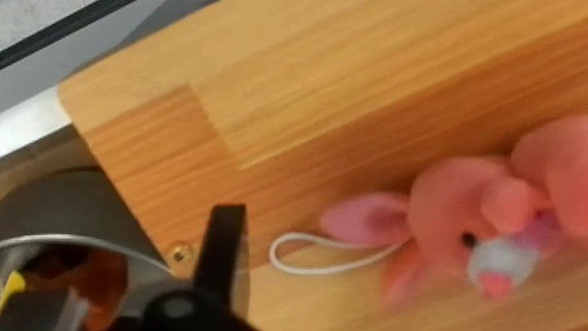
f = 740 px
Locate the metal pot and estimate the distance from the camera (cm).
(53, 200), 29.2 centimeters
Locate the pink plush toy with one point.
(457, 202)
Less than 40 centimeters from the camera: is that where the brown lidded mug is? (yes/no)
no brown lidded mug visible
